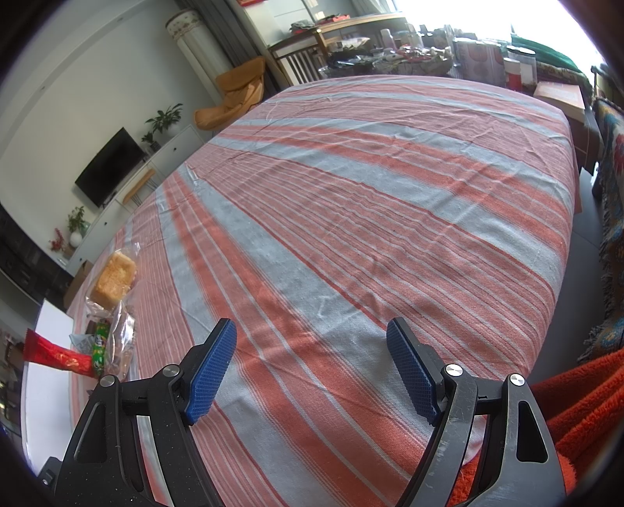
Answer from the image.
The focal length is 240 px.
(1) what's the real distance the spot at 404,406 to the spot at 428,231
Solution: Looks like 11.0 cm.
(2) Checking: how far is the spot at 375,451 from my camera right now?
Solution: I'd estimate 8.5 cm.
(3) In terms of distance to the camera, which is greater: the spot at 243,92 or the spot at 404,406?
Solution: The spot at 243,92 is further away.
(4) Check which of the spot at 428,231 and the spot at 194,76 is farther from the camera.
Solution: The spot at 194,76, by depth.
(5) In terms of distance to the camera, which is greater: the spot at 429,395 or the spot at 280,58?
Solution: I think the spot at 280,58.
